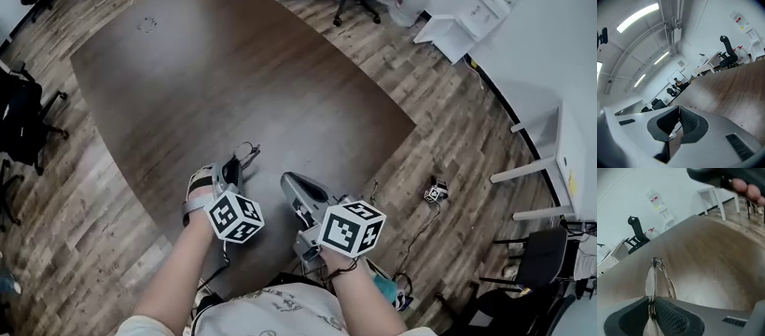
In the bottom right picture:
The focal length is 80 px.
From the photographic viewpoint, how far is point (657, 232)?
6.394 ft

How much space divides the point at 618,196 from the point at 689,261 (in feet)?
8.02

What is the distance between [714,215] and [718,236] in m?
2.15

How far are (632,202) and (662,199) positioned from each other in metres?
0.79

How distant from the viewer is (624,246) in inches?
78.77

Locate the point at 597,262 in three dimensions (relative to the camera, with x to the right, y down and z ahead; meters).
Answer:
(-3.301, 0.379, 1.937)

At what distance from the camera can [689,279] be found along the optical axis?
21.4cm

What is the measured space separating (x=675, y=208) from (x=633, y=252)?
1959 millimetres

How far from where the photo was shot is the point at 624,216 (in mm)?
1688

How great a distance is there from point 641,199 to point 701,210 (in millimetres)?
1691

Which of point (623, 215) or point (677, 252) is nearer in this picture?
point (677, 252)

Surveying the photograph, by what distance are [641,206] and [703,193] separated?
1766 mm

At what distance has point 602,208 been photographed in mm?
1322

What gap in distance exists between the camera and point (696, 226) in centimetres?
42.3

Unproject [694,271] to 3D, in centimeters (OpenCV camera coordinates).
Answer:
(4.1, 5.3, 22.9)

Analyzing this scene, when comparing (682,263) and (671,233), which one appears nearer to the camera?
(682,263)

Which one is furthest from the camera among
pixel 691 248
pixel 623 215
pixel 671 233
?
pixel 623 215

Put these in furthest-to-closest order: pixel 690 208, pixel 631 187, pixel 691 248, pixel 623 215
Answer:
1. pixel 690 208
2. pixel 623 215
3. pixel 631 187
4. pixel 691 248

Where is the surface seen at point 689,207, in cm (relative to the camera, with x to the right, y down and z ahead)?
(30.8, -124.6, 218.8)

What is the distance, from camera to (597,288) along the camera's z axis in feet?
1.25

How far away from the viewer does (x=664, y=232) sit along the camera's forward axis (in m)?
0.54

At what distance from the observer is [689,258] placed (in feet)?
0.90

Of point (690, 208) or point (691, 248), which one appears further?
point (690, 208)
